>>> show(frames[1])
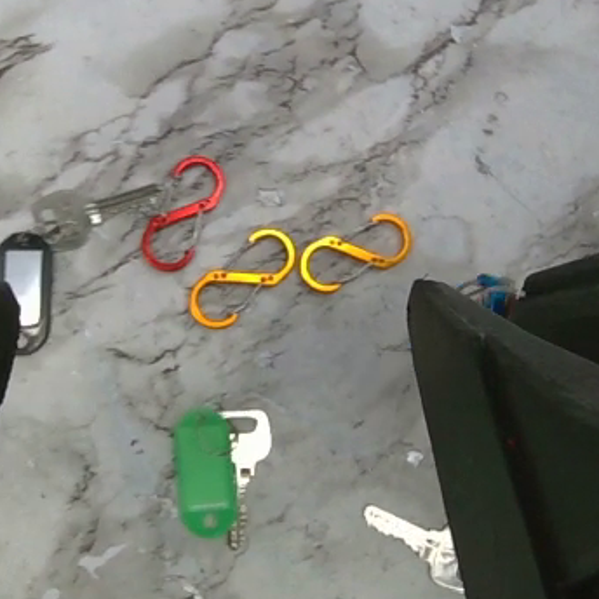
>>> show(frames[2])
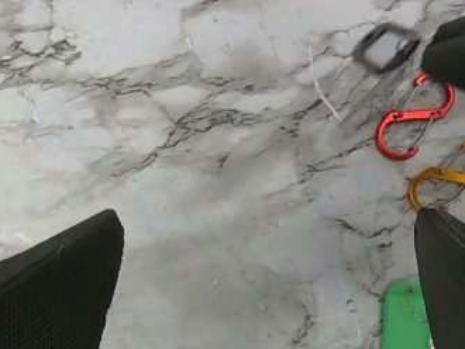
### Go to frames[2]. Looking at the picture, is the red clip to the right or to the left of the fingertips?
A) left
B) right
B

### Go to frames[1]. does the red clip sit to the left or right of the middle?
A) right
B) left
B

